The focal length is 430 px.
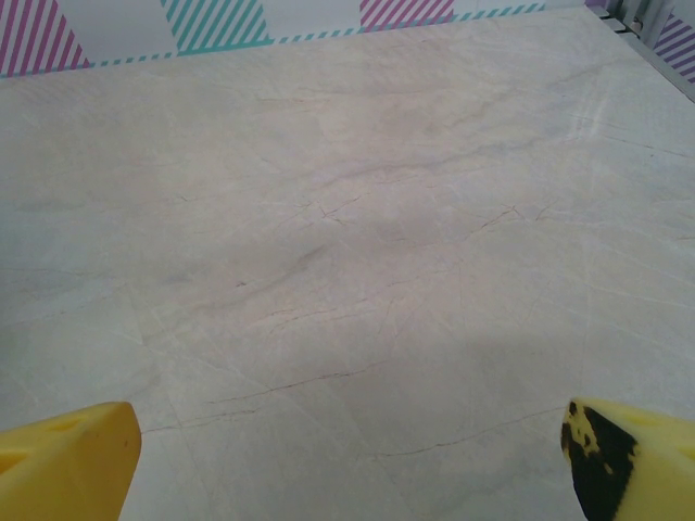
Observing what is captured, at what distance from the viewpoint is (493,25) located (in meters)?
0.36

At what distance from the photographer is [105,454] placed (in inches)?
3.23

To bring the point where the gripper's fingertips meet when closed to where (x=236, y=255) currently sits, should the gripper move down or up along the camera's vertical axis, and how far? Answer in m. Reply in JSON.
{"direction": "up", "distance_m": 0.038}

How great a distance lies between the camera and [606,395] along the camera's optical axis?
0.518 feet

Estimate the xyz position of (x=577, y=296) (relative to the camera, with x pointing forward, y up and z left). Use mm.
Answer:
(186, -15, -103)

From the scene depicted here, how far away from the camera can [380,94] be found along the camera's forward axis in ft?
1.00

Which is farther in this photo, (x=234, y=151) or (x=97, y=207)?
(x=234, y=151)

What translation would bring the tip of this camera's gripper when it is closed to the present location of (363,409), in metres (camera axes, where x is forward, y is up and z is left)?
(0.070, -0.021, -0.006)

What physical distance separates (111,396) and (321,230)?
122 millimetres

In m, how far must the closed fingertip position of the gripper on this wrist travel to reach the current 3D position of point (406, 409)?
0.07

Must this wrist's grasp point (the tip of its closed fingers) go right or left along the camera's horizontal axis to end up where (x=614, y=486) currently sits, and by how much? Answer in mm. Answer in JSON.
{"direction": "right", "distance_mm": 48}

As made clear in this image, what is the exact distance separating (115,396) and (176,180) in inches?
5.40

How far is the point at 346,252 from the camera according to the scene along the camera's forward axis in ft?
0.70

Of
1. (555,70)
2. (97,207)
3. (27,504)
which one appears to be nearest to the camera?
(27,504)

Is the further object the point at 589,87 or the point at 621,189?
the point at 589,87

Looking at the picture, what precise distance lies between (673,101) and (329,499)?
0.31 m

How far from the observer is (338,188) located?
24.4 centimetres

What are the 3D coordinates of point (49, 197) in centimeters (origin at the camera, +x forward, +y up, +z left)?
(26.3, 4.0, 18.2)

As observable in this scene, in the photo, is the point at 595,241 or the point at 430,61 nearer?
the point at 595,241

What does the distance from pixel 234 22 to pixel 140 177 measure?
0.21 metres

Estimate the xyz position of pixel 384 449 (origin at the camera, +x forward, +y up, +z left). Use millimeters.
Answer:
(153, -68, -15)

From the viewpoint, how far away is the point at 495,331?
178 millimetres

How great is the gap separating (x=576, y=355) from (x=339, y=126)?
196mm

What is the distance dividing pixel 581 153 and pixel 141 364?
10.13 inches

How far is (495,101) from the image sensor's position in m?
0.29

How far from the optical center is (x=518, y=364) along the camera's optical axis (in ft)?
0.55

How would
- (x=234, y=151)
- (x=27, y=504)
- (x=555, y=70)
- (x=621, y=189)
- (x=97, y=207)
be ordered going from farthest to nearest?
1. (x=555, y=70)
2. (x=234, y=151)
3. (x=97, y=207)
4. (x=621, y=189)
5. (x=27, y=504)
